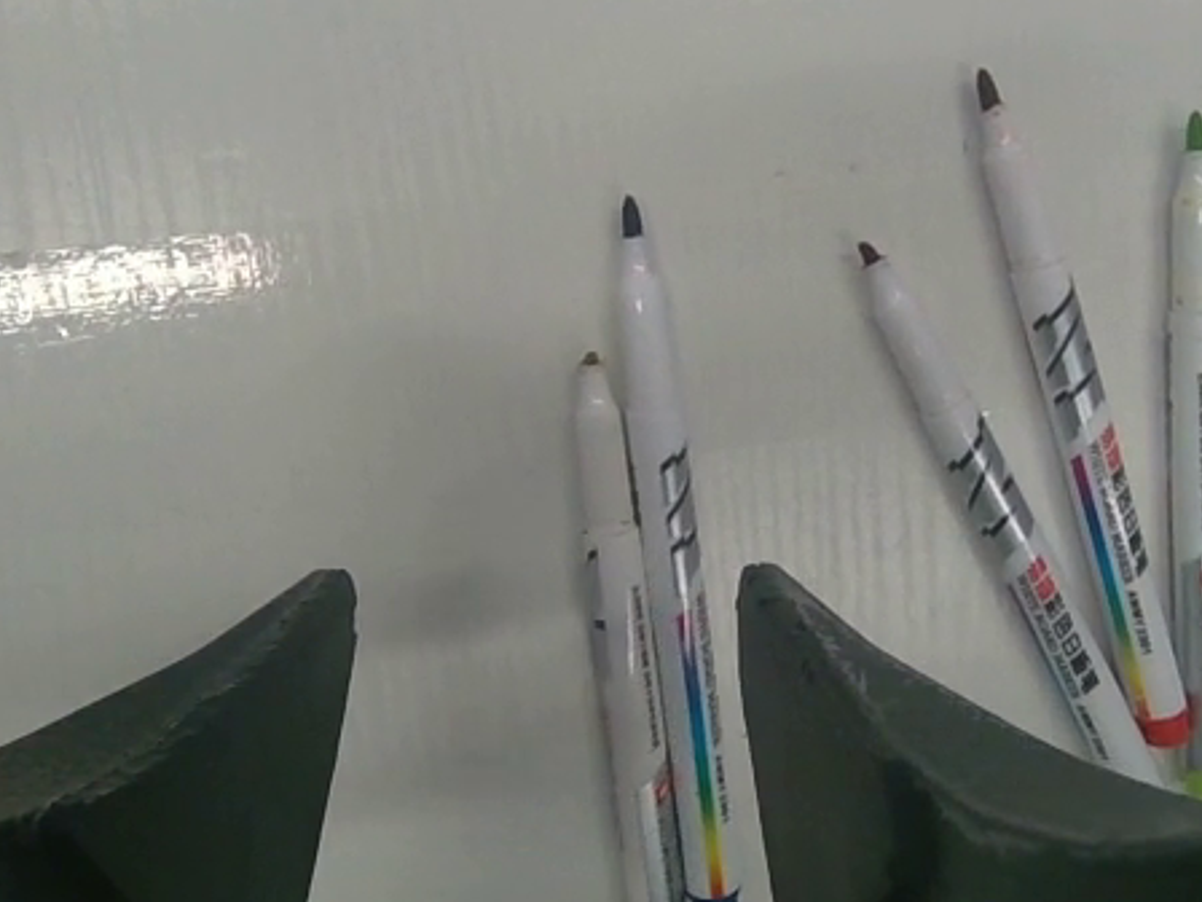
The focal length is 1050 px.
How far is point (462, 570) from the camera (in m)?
0.18
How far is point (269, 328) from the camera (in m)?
0.17
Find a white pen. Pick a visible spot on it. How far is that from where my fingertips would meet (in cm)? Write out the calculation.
Where the fingertips would meet: at (543, 590), depth ≈ 14.8 cm
White pen: at (1045, 285), depth ≈ 18.4 cm
Ahead = object depth - fingertip depth = 18.4 - 14.8 = 3.6 cm
Right of the fingertips ≈ 8.7 cm
Down from the fingertips ≈ -4.8 cm
Distance = √(ahead² + right² + down²) = √(3.6² + 8.7² + (-4.8)²) = 10.6 cm
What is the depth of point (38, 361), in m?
0.17
